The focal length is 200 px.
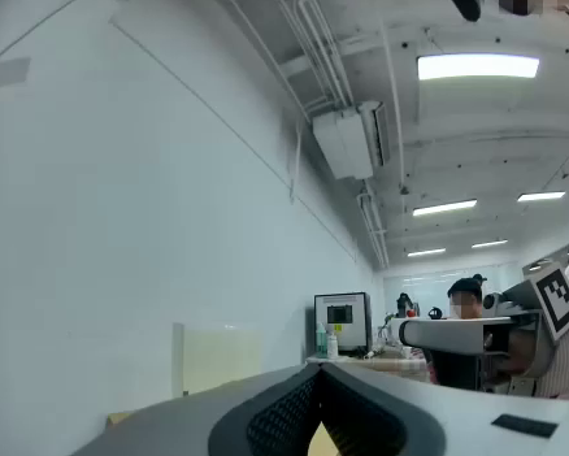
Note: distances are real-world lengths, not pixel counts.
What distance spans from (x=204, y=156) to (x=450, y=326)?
3.485 feet

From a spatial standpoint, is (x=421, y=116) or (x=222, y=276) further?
(x=421, y=116)

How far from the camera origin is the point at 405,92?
1.796 meters

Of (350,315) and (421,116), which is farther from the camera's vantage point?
(421,116)

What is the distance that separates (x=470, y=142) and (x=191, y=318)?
383.6cm

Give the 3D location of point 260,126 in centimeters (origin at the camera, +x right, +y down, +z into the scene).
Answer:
(-18.7, -73.0, 140.3)

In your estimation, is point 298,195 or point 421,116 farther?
point 421,116

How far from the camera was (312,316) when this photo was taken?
5.183ft

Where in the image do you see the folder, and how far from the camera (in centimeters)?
(221,361), 38.8 centimeters

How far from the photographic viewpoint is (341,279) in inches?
98.64

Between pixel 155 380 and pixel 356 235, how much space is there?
4012mm

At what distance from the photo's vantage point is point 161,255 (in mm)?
676

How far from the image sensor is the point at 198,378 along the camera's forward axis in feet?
1.072

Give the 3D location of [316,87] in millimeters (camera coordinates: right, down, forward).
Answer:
(258, -1414, 1806)

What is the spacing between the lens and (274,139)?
5.124ft

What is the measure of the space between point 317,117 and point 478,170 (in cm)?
323.6

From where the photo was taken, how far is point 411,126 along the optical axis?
7.248 ft

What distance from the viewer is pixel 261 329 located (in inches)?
40.30
